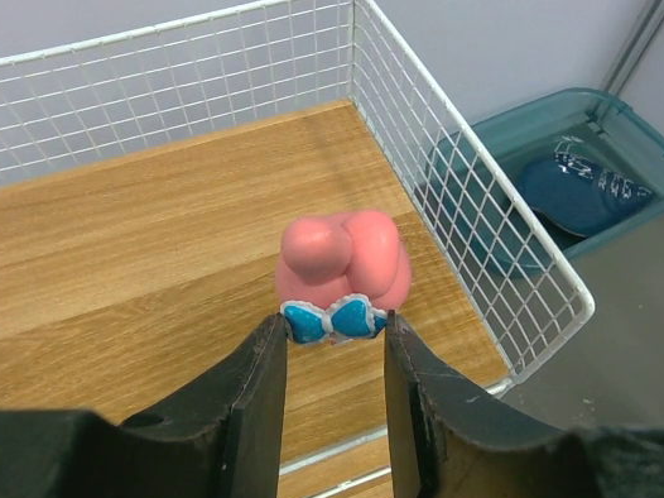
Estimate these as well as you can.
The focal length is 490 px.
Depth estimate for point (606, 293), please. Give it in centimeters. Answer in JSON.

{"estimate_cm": 69.5}

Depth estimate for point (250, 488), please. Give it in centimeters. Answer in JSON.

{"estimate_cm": 8.7}

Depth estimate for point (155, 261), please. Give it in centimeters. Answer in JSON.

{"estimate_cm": 24.3}

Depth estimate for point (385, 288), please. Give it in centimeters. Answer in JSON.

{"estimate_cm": 14.3}

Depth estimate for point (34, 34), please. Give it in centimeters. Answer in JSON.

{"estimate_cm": 39.8}

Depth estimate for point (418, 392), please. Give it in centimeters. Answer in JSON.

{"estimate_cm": 8.7}

